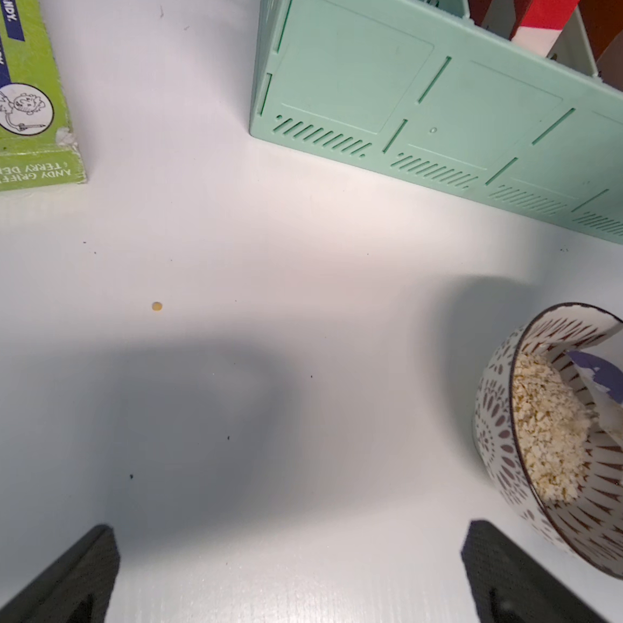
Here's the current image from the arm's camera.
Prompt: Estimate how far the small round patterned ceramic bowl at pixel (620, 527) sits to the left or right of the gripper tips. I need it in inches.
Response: right 6.2 inches

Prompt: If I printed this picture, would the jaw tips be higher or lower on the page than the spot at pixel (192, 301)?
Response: lower

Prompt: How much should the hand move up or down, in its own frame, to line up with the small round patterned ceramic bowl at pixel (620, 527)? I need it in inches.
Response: down 2.8 inches

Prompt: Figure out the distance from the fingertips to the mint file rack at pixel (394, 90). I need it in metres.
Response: approx. 0.192 metres

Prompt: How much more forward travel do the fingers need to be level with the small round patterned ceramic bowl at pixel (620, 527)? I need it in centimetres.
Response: approx. 5.0 centimetres

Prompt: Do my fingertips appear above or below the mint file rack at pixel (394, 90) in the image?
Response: below

